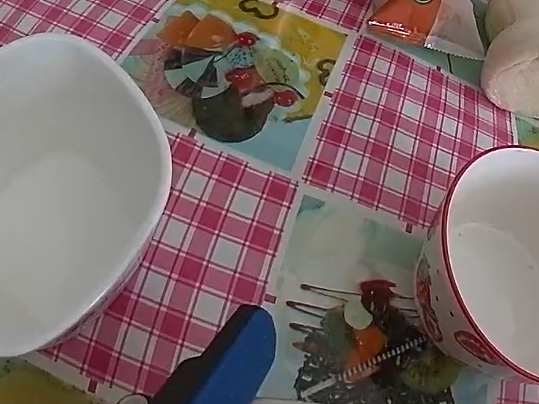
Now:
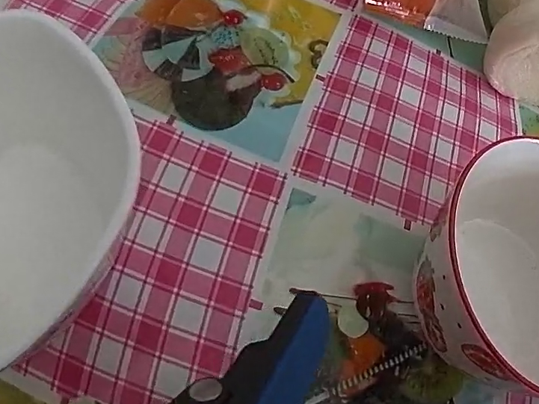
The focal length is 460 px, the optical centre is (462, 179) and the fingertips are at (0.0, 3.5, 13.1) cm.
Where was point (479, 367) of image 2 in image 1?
[471, 353]
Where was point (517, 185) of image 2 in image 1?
[511, 192]
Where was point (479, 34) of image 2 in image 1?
[476, 51]
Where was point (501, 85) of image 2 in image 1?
[497, 99]
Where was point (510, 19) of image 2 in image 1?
[505, 36]
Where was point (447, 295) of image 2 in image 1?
[441, 288]
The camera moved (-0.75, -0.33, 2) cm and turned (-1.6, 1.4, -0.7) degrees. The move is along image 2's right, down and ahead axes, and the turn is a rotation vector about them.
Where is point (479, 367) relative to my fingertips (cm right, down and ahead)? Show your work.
In image 1: (471, 353)
Lens distortion: noticeable, but triangulation still works here
Without the rotation = (471, 353) rotated by (1.6, -1.4, 0.7) degrees = (458, 338)
Disparity in y = 338 - 367 = -29 px
Pixels from centre = 338 - 179 = 159 px
Depth = (focal length · move down - pixels from centre · move ahead) / disparity = (460 · (-0.33) - 159 · 2) / (-29) = (-151.8 - 318) / (-29) = -469.8 / (-29) = 16.2 cm
Right of the camera ≈ 0.6 cm
Down from the camera ≈ 7.0 cm
From the fingertips = (right, down, depth) - fingertips = (0.6, 7.0, 16.2) - (0.0, 3.5, 13.1) = (0.6, 3.5, 3.1) cm
Between the fingers? no
